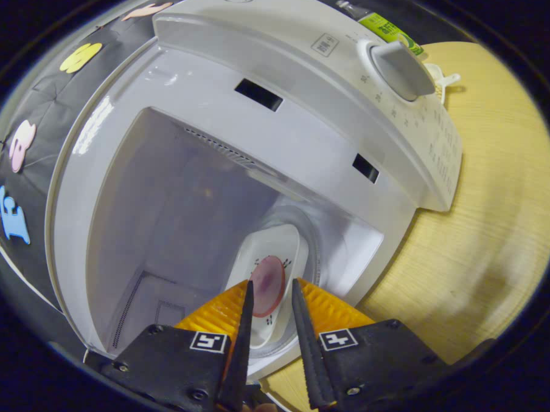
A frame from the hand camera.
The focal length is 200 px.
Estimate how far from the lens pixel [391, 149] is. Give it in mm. around 87 mm
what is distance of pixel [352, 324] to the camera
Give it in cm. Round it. around 7 cm
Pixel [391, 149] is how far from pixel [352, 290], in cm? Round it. around 12 cm
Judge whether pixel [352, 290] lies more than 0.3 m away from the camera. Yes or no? no
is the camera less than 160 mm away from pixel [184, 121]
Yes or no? yes
